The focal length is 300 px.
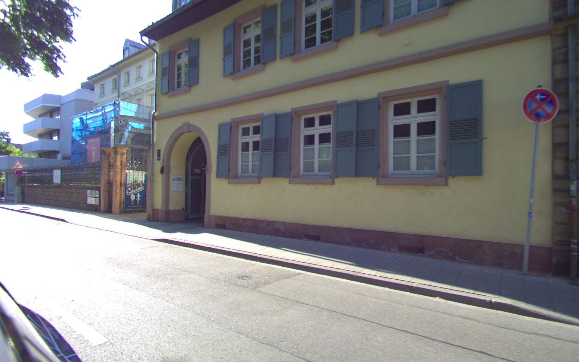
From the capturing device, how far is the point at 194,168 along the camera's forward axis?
45.3ft

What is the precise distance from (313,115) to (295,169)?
161 centimetres

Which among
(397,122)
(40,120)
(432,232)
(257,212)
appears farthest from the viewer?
(40,120)

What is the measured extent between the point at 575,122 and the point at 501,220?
194cm

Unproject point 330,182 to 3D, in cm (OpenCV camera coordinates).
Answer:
(118, 5, 787)

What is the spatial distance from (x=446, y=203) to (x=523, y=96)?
231 cm

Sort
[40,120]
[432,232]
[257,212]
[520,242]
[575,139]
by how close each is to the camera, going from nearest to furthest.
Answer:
[575,139], [520,242], [432,232], [257,212], [40,120]

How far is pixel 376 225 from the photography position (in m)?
7.12

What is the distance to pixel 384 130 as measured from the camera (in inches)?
280

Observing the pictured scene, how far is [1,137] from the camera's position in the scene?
4060 cm

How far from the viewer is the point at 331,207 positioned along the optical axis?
7829mm

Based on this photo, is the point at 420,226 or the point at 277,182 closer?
the point at 420,226

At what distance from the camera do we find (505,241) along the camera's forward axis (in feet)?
18.4

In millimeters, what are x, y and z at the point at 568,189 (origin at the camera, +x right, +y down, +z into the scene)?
(4747, 162, 5030)

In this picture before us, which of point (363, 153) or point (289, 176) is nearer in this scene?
point (363, 153)

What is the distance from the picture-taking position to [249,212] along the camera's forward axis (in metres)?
9.67

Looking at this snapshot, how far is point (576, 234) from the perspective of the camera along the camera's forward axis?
4.95 m

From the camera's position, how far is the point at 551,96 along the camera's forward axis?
5084 mm

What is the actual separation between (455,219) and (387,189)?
1494 mm

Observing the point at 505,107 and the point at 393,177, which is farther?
the point at 393,177

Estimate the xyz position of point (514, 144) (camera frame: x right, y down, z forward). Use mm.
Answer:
(4249, -629, 5568)

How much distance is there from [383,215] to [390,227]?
310 millimetres

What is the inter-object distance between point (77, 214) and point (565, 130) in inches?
792
